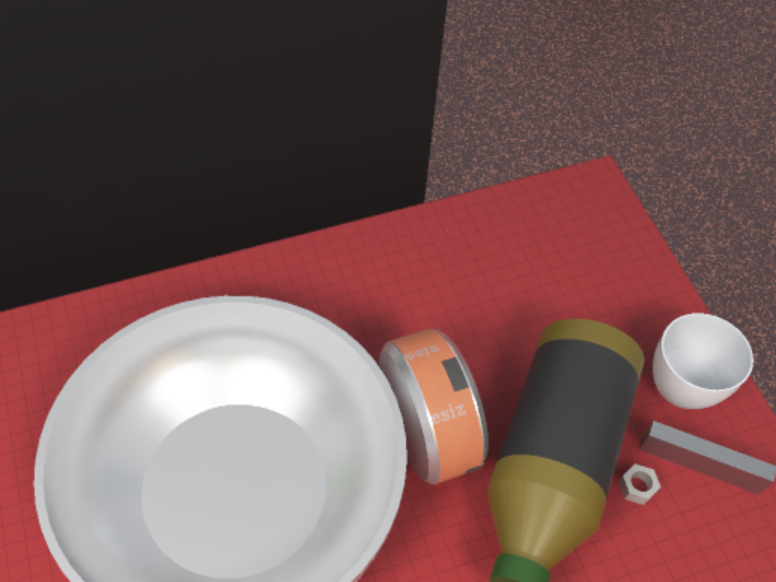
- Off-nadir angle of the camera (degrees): 34
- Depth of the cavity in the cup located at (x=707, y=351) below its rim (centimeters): 3.4
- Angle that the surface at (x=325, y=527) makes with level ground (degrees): 28
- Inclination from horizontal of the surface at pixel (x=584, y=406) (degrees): 5
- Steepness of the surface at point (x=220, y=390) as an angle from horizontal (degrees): 29
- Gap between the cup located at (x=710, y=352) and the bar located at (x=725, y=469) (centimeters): 2.1
